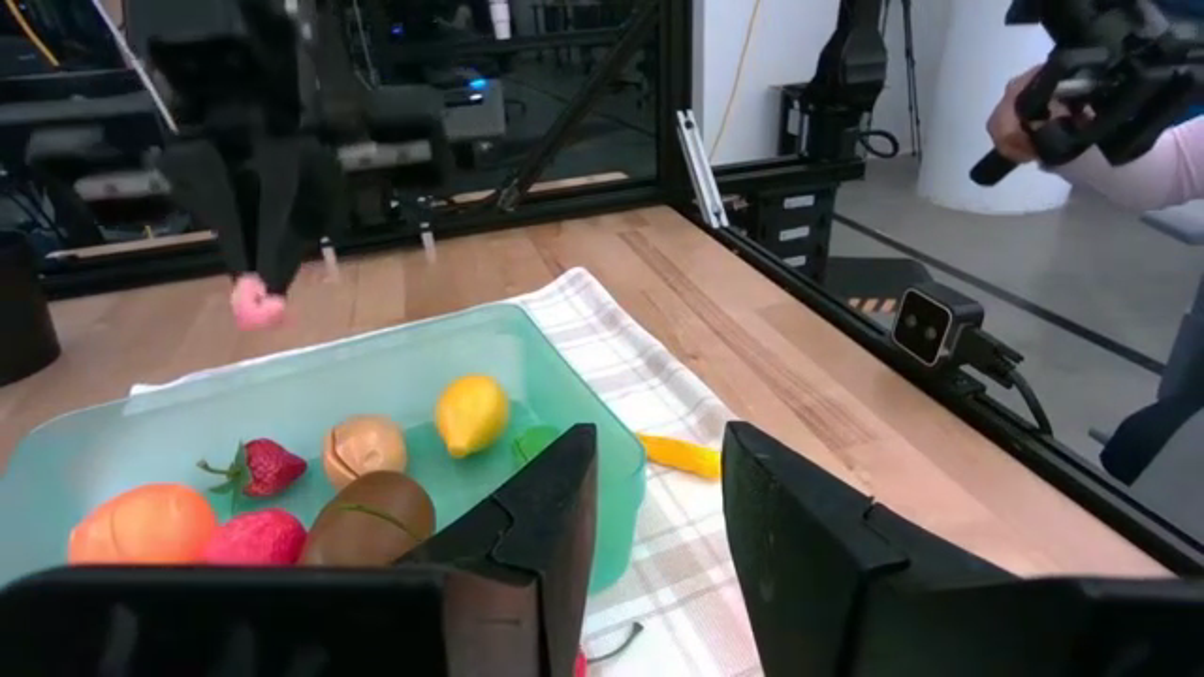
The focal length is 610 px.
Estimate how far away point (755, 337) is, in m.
0.480
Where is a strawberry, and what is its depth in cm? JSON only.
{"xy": [266, 469], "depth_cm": 32.8}
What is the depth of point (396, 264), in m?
0.660
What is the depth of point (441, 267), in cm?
64.2
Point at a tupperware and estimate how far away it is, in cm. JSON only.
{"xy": [132, 442], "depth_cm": 32.0}
